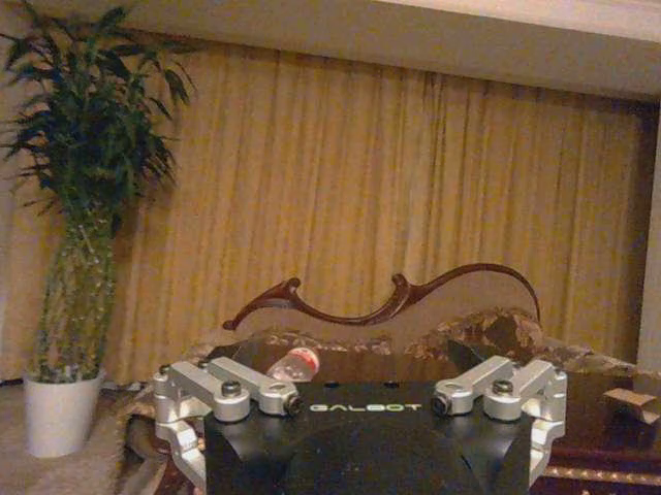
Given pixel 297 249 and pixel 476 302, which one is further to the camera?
pixel 297 249

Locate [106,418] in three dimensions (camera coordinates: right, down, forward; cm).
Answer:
(-124.6, 92.3, 223.6)

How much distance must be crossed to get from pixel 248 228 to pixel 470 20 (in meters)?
1.70

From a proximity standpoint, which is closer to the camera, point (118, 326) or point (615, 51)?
point (615, 51)

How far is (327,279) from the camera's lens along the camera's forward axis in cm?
267.8

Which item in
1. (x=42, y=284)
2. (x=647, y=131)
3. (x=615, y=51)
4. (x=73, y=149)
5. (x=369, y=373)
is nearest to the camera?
(x=369, y=373)

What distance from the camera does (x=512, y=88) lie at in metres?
2.79

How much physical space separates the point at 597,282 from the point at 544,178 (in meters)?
0.81

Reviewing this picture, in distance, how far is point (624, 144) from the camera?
9.344ft

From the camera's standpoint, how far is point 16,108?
2.38 metres

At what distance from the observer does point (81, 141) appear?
5.805 feet

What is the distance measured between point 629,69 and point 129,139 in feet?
8.99

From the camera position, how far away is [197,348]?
164.0 centimetres

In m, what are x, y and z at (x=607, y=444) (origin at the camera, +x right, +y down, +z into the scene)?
(0.402, 0.281, 0.586)

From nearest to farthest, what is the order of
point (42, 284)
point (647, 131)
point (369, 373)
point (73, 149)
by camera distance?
point (369, 373) < point (73, 149) < point (42, 284) < point (647, 131)

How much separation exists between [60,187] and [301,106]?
4.821ft

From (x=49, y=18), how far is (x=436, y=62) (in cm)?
230.6

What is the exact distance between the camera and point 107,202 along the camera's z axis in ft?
6.36

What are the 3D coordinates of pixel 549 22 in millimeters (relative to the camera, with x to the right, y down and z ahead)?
(1060, -1118, 1954)

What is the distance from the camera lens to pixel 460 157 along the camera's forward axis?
2.75 meters

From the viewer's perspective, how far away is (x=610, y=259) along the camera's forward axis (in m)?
2.83

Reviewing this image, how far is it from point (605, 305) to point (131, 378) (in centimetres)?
323.6
